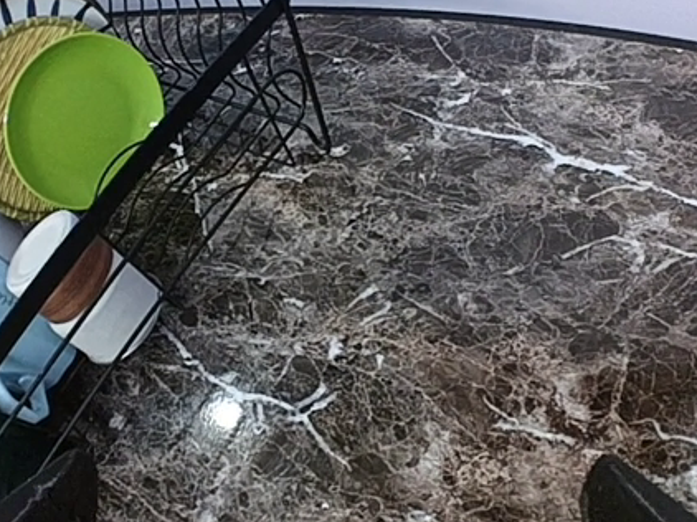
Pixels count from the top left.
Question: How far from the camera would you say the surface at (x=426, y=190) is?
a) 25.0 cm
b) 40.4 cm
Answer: b) 40.4 cm

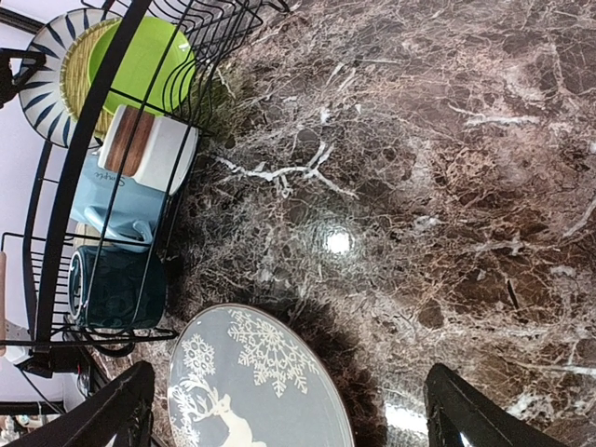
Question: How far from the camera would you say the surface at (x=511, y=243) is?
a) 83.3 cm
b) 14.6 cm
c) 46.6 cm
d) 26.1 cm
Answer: b) 14.6 cm

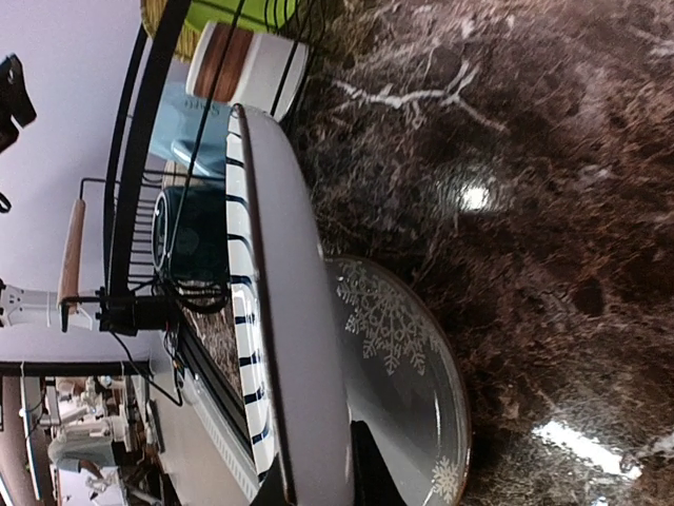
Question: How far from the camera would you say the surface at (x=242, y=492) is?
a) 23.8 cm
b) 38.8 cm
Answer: b) 38.8 cm

